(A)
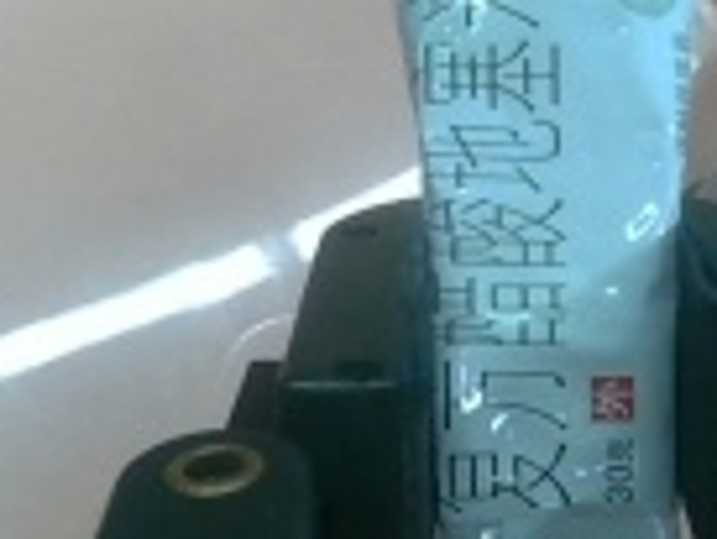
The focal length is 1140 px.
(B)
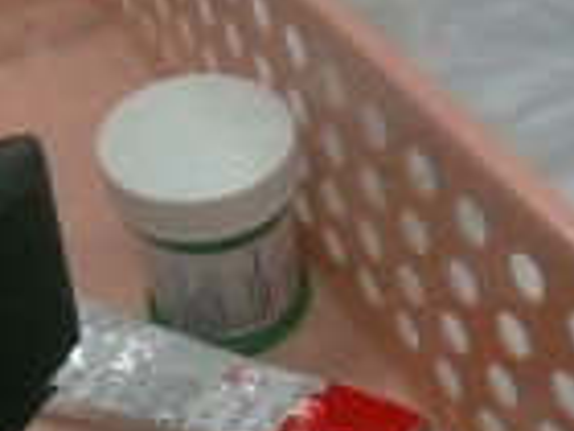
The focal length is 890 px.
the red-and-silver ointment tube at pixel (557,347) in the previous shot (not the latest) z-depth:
9.4 cm.
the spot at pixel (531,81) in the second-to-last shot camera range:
9.2 cm.
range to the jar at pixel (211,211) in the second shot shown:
18.2 cm.
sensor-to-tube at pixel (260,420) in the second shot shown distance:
18.8 cm.
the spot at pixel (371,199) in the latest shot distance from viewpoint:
18.6 cm.
